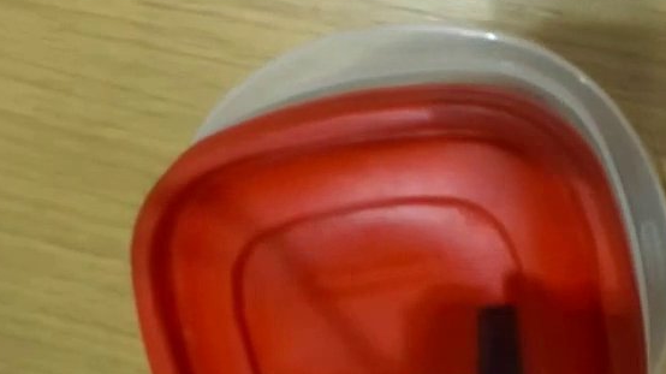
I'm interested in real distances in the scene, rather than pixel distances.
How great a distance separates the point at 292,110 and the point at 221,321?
0.054 m

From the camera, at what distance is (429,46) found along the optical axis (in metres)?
0.198

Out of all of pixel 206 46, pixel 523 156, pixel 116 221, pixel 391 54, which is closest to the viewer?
pixel 523 156

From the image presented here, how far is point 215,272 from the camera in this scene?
8.06 inches

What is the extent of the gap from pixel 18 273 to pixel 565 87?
211 mm

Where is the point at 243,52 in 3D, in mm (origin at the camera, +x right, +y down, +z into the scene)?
(-26, -40, 279)

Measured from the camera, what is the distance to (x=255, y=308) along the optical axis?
207 millimetres

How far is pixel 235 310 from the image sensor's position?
0.680 ft

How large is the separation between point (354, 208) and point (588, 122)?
0.054 metres

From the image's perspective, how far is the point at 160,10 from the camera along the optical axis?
0.928 feet

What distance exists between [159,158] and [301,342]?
4.33 inches

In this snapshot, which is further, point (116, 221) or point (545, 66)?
point (116, 221)

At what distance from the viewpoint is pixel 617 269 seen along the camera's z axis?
17.9 centimetres

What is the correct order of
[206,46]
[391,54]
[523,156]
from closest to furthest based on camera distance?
[523,156]
[391,54]
[206,46]

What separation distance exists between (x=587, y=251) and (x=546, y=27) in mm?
94

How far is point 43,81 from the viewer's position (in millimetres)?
299

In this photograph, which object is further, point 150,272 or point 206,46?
point 206,46

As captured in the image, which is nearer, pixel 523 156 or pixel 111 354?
pixel 523 156

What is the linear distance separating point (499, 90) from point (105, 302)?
0.187m

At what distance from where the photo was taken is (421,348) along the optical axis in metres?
0.199

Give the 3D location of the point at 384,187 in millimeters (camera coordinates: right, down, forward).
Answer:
(11, 0, 186)

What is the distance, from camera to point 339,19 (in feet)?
0.882

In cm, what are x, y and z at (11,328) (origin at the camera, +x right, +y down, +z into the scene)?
(-11.1, 5.1, 32.8)
